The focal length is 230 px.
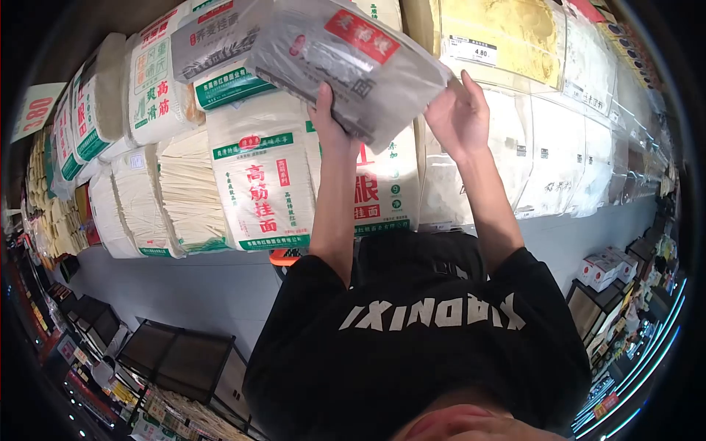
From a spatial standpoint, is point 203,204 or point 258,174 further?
point 203,204

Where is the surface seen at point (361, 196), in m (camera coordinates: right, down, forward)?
(0.028, -0.051, 0.490)

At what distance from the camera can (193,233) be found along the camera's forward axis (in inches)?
22.17

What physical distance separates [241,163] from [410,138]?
1.237 feet

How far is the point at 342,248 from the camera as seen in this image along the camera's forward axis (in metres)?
0.389

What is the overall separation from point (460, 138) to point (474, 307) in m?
0.229

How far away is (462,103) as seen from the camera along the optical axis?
24.3 centimetres

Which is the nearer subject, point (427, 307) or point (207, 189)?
point (427, 307)

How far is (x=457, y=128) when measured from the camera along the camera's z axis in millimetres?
266

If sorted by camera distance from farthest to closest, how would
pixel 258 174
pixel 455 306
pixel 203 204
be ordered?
pixel 203 204
pixel 258 174
pixel 455 306

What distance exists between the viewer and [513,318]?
0.227 meters

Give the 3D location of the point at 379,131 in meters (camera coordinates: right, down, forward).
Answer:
(0.041, -0.120, 0.288)

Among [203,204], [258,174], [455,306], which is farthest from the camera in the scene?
[203,204]

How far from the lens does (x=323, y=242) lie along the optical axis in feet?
1.236

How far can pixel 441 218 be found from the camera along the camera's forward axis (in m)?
0.589

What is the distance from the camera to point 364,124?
28.4 cm

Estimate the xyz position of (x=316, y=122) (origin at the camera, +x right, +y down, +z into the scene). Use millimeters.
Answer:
(-44, -133, 286)

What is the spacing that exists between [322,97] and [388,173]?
0.252 meters

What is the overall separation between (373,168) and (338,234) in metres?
0.176

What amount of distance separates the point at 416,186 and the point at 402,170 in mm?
52

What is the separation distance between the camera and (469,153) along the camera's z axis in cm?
27.3

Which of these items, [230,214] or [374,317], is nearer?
[374,317]

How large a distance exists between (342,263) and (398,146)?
0.860ft
